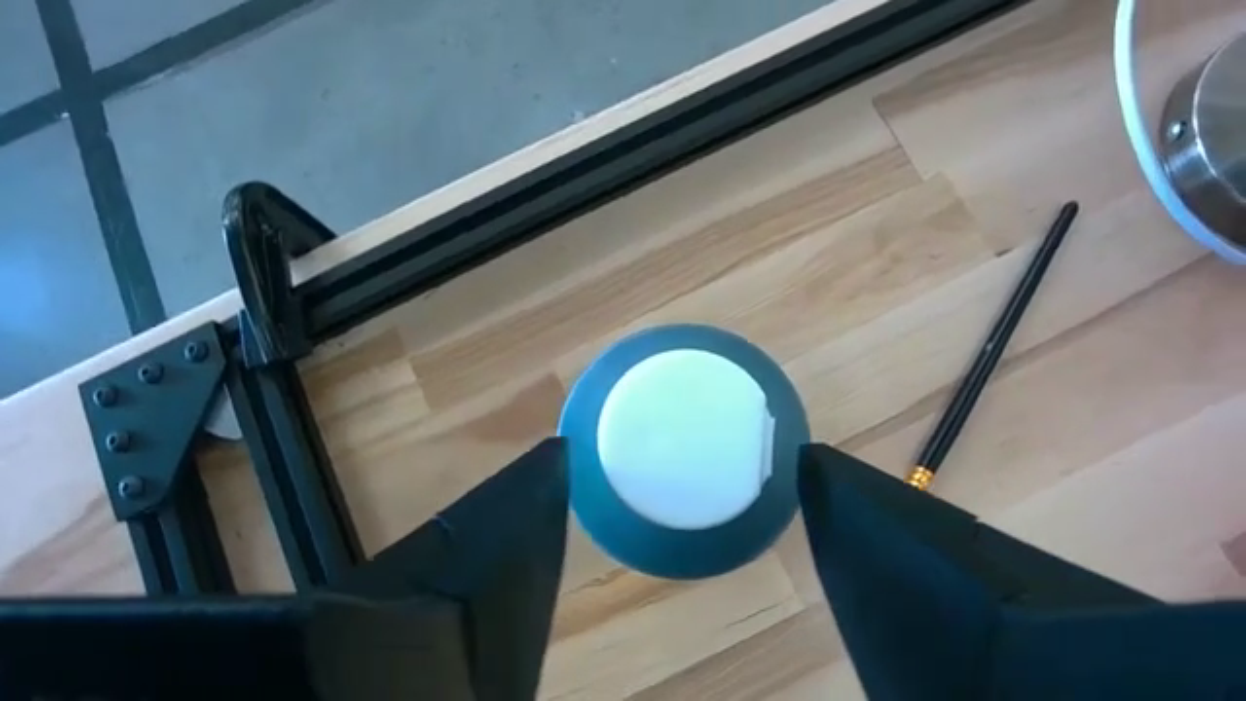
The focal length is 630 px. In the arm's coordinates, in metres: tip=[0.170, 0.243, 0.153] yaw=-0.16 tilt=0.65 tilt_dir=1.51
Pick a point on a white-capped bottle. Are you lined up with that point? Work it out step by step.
White-capped bottle: at (684, 450)
Where the gripper would land, going straight down: (687, 466)
Offset right in the picture ≈ 0.000 m
Offset up in the picture ≈ 0.001 m
Picture right, in the arm's axes = (cos(yaw), sin(yaw)) = (cos(-0.16), sin(-0.16)) = (0.987, -0.159)
Picture up, in the arm's axes = (-sin(yaw), cos(yaw)) = (0.159, 0.987)
Move = offset right × picture right + offset up × picture up = 0.000 × (0.987, -0.159) + 0.001 × (0.159, 0.987) = (0.000, 0.001) m
Target = tip + move = (0.170, 0.243) + (0.000, 0.001) = (0.170, 0.244) m
Length of the move = √(0.000² + 0.001²) = 0.001 m
Lined up (within 0.02 m)? 0.001 < 0.02, so yes
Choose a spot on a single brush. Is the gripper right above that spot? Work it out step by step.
Single brush: at (989, 351)
Where the gripper would land, going straight down: (687, 466)
Offset right in the picture ≈ 0.123 m
Offset up in the picture ≈ 0.061 m
Picture right, in the arm's axes = (cos(yaw), sin(yaw)) = (cos(-0.16), sin(-0.16)) = (0.987, -0.159)
Picture up, in the arm's axes = (-sin(yaw), cos(yaw)) = (0.159, 0.987)
Move = offset right × picture right + offset up × picture up = 0.123 × (0.987, -0.159) + 0.061 × (0.159, 0.987) = (0.131, 0.041) m
Target = tip + move = (0.170, 0.243) + (0.131, 0.041) = (0.301, 0.284) m
Length of the move = √(0.131² + 0.041²) = 0.137 m
Lined up (within 0.02 m)? 0.137 ≥ 0.02, so no
